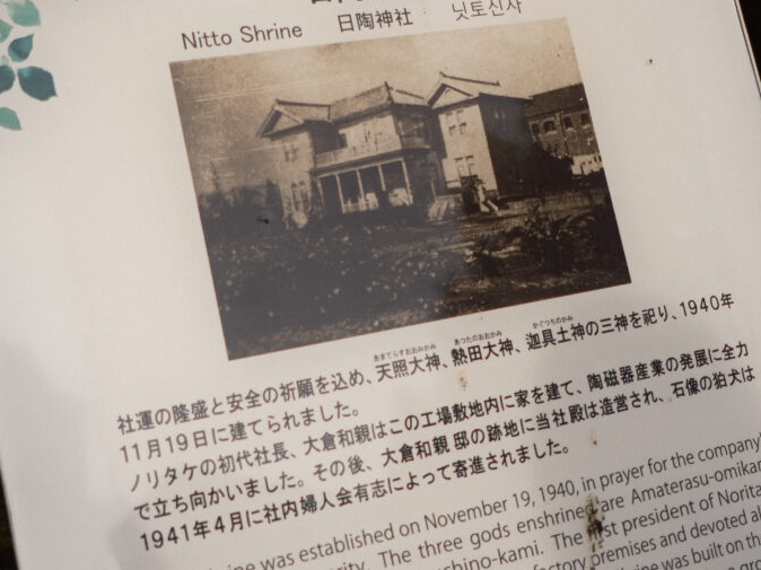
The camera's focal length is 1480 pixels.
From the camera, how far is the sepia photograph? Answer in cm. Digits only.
70.9
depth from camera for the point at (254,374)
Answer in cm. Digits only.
67.5
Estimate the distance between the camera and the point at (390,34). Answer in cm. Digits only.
72.5
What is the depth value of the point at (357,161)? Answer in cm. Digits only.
70.4
